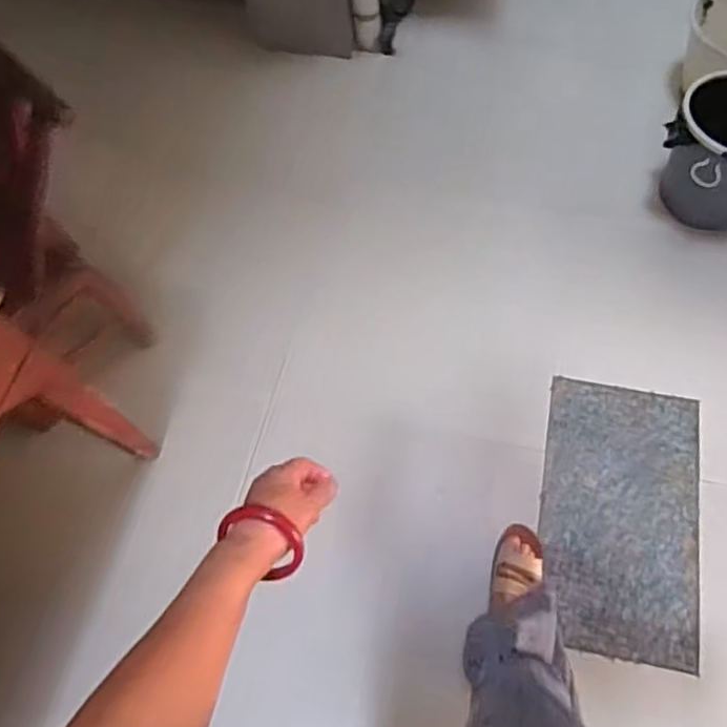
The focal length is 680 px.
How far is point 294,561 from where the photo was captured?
24.02 inches

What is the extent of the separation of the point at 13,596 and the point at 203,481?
344 mm

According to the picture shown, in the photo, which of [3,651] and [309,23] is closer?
[3,651]

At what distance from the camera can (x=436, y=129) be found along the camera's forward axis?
203.6 centimetres

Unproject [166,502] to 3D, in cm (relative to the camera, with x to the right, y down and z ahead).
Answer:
(-36.9, 25.3, 142.7)

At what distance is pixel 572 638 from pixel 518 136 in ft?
5.38

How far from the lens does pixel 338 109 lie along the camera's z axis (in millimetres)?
1897

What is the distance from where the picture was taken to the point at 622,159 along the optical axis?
228.4 cm

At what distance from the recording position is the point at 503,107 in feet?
7.14

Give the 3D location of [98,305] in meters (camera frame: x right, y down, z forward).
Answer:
(-0.484, -0.120, 1.324)

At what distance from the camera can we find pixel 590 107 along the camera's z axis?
90.88 inches

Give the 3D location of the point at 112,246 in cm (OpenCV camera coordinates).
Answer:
(-64.6, -32.0, 183.5)

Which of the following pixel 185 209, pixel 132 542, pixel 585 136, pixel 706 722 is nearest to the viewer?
pixel 706 722

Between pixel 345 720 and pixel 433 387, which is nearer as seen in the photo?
pixel 345 720

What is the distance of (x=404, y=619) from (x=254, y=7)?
1.48m

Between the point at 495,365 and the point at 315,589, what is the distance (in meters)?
0.58

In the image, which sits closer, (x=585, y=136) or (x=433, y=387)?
(x=433, y=387)

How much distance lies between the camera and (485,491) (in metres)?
1.40

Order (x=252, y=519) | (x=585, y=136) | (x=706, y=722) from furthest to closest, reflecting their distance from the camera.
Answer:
1. (x=585, y=136)
2. (x=706, y=722)
3. (x=252, y=519)

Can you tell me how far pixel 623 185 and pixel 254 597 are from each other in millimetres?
1800

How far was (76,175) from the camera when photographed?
7.124 ft

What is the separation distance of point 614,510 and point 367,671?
545 millimetres

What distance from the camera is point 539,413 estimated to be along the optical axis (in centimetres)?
140.0
